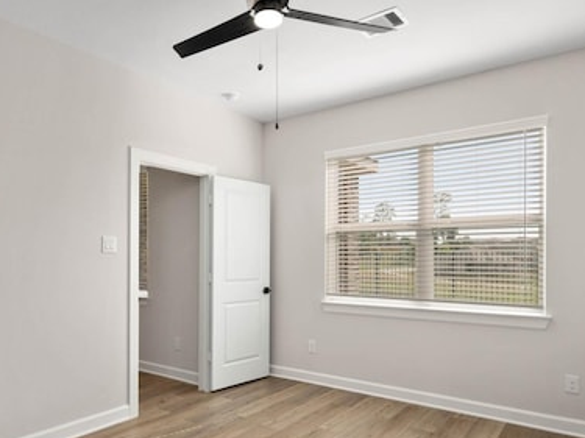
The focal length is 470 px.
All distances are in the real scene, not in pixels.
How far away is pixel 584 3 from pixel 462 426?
9.23ft

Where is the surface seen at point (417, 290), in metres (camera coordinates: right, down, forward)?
(1.06, 0.63, 4.21)

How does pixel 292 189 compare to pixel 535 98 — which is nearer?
pixel 535 98

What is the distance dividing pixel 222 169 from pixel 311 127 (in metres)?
1.01

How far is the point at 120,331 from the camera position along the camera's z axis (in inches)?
134

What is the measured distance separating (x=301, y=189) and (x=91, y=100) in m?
2.22

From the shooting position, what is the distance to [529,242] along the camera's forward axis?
3.75m

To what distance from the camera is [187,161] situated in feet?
13.4

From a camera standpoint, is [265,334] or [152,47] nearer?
[152,47]

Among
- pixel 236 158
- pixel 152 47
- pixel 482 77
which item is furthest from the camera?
pixel 236 158

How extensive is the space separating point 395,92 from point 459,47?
2.91ft

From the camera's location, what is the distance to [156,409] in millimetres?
3625

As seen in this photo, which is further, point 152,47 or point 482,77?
point 482,77

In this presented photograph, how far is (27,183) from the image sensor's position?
286cm

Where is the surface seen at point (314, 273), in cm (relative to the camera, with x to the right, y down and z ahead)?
(20, 55, 468)

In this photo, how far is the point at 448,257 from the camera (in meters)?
4.09

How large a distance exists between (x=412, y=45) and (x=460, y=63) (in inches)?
21.6

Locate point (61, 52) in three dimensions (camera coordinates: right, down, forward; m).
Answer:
(-1.58, -1.13, 3.14)

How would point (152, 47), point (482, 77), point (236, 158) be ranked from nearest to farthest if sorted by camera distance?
1. point (152, 47)
2. point (482, 77)
3. point (236, 158)

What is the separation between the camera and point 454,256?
4065 mm

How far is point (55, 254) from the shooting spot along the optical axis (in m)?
2.99

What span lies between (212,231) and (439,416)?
240 centimetres

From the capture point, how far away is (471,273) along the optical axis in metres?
3.98
